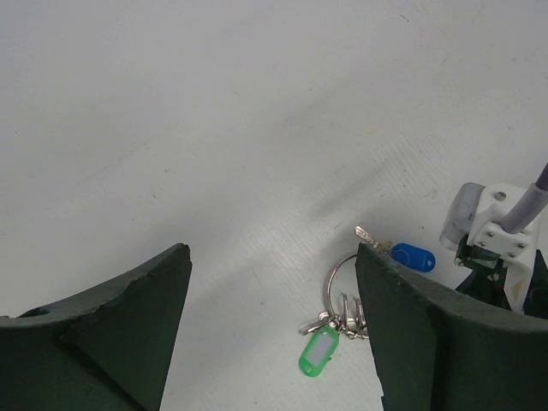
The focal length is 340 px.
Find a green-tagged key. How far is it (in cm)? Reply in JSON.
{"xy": [320, 348], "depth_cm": 31.4}
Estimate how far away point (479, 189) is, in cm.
20.3
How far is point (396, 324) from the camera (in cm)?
9.9
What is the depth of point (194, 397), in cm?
29.9
